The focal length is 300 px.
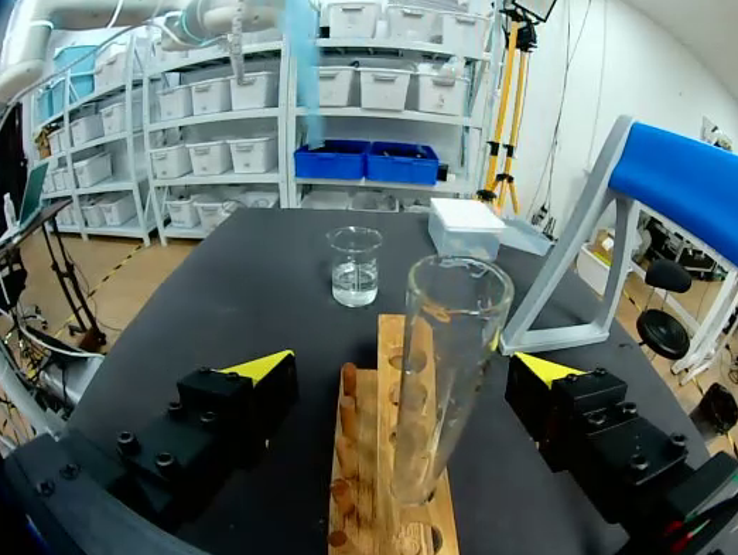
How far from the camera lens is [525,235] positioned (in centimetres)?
49.5

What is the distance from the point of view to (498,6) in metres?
1.00

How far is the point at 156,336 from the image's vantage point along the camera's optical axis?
0.30 metres

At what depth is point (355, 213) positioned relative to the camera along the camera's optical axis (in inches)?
24.89

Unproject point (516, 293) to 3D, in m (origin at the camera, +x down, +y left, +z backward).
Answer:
(0.027, -0.214, -0.396)

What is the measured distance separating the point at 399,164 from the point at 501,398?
1.53 meters

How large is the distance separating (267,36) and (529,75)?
6.334ft

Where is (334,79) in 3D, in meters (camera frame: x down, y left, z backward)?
(-1.048, 0.218, -1.346)

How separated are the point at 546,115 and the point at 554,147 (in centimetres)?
28.5

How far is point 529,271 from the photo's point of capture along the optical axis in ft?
1.45

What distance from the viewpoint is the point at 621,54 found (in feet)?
4.42

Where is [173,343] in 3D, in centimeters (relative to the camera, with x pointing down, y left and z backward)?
(8.2, 23.5, -29.4)

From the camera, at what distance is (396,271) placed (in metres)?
0.45

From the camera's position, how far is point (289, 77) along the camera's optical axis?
1.39 m

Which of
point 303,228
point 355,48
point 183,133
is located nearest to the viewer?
point 303,228

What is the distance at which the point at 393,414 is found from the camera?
0.514ft

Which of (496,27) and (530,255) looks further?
(496,27)

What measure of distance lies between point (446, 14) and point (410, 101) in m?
0.59

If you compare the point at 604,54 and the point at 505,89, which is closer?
the point at 505,89

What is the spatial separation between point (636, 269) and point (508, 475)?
7.582 feet

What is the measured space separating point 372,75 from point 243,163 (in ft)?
3.21

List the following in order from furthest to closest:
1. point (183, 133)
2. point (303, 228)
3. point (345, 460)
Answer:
1. point (183, 133)
2. point (303, 228)
3. point (345, 460)

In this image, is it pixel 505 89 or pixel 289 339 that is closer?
pixel 289 339
